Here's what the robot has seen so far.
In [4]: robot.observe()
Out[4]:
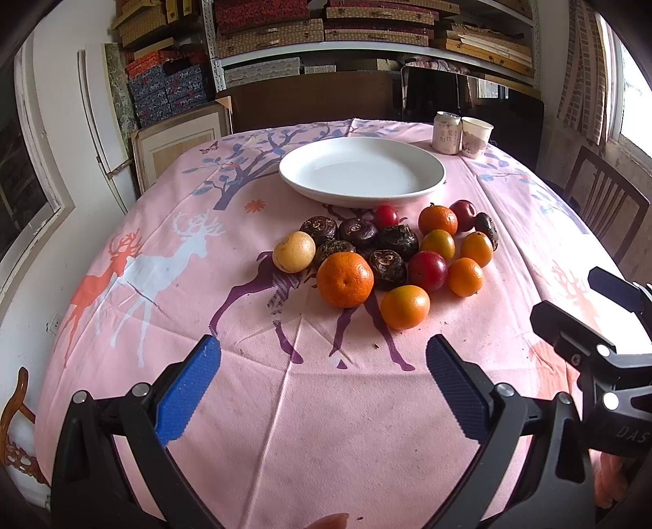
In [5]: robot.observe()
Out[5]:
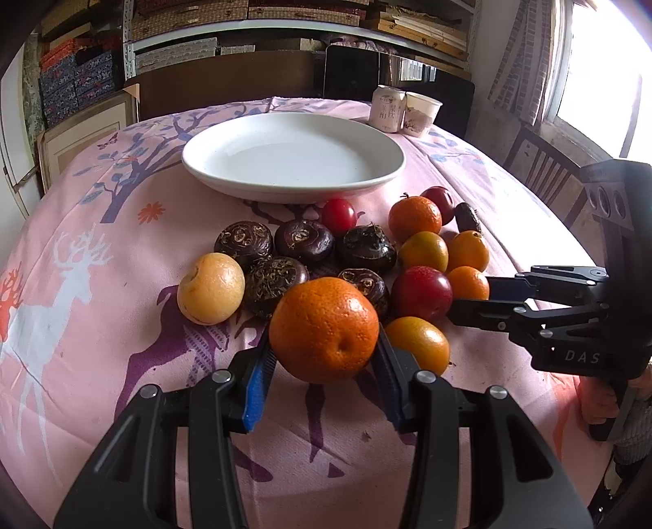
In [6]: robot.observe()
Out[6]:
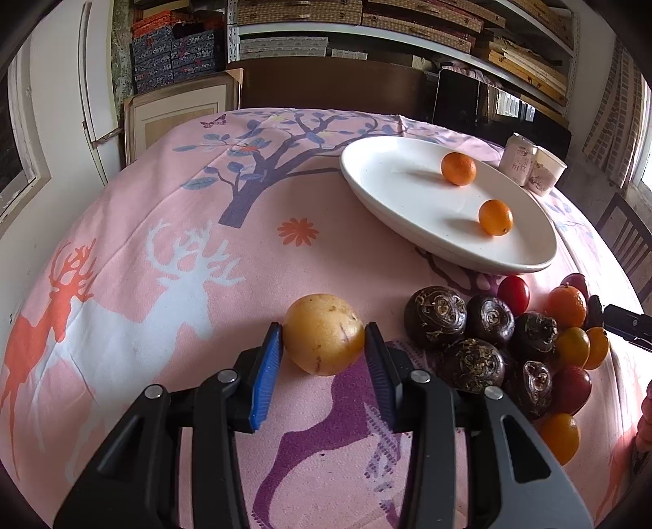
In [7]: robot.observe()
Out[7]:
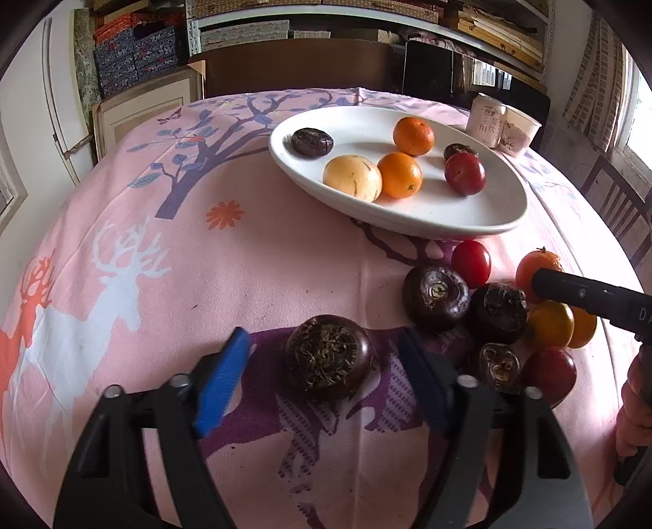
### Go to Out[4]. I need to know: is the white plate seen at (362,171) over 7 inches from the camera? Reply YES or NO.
YES

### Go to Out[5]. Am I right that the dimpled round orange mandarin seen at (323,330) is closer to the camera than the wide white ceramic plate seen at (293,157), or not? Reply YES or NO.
YES

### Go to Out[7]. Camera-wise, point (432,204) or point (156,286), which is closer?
point (156,286)

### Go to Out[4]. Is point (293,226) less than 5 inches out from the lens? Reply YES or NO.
NO

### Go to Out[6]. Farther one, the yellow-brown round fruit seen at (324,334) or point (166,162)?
point (166,162)

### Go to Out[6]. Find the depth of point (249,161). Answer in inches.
11.4 inches

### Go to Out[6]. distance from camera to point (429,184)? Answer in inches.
10.7 inches

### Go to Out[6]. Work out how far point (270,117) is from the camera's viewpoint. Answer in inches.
16.4 inches

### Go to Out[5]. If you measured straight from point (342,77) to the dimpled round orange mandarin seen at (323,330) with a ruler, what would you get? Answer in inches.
47.6 inches

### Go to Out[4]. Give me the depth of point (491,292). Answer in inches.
8.2 inches

